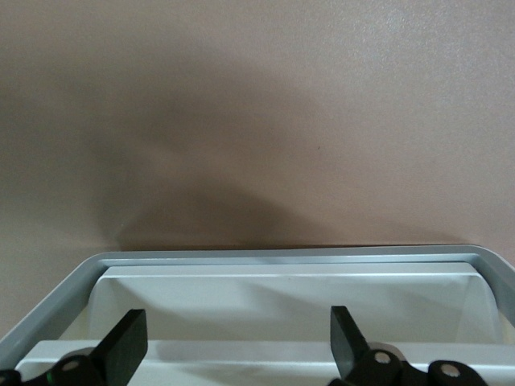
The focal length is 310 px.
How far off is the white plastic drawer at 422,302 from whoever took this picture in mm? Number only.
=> 204
